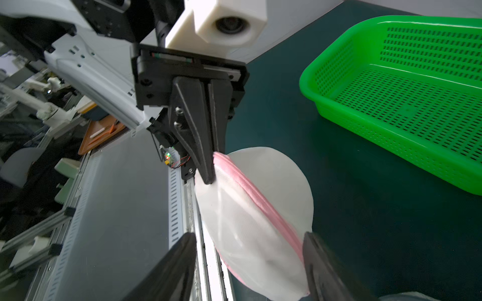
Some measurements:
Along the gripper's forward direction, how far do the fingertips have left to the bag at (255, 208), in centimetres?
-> 1.6 centimetres
